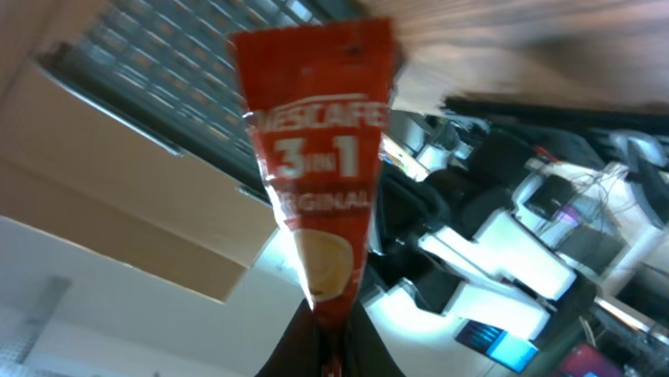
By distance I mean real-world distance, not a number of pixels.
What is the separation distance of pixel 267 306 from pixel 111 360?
1.07 meters

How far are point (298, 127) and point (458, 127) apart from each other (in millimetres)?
493

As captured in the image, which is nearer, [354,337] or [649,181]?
[354,337]

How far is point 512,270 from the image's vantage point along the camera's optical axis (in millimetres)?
442

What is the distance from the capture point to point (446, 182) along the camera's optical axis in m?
0.39

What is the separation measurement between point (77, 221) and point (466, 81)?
903mm

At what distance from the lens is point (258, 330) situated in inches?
102.48

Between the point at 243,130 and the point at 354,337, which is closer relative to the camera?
the point at 354,337

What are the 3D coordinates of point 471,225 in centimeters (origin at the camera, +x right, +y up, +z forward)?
(15.2, -4.1, 37.7)

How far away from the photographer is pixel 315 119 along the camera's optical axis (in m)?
0.07

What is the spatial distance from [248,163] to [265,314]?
94.82 inches

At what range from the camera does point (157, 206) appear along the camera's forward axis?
0.86 m

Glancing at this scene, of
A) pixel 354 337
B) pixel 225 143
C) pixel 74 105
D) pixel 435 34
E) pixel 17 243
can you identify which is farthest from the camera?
pixel 17 243

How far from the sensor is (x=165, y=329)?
233.5 centimetres

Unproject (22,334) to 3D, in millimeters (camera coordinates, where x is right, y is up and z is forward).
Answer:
(-1890, -884, 2029)

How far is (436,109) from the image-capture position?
61.0 cm

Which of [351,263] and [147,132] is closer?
[351,263]

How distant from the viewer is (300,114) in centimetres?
7.3

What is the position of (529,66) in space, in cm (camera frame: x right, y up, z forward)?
(18.2, 11.4, 31.6)

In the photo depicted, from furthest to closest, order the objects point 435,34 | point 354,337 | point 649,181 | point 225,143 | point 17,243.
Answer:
point 17,243, point 225,143, point 435,34, point 649,181, point 354,337

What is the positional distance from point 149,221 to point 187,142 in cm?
57.5

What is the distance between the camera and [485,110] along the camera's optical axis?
1.434 ft

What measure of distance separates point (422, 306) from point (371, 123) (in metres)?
0.38
